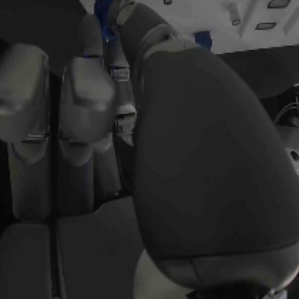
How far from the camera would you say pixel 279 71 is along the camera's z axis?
1.144ft

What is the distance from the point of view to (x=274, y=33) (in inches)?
7.53

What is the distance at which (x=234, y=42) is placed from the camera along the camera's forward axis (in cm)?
21.7

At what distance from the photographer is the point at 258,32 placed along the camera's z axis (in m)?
0.181

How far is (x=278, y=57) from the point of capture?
0.276m

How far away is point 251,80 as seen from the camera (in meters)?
0.391

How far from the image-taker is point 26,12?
13.8 centimetres
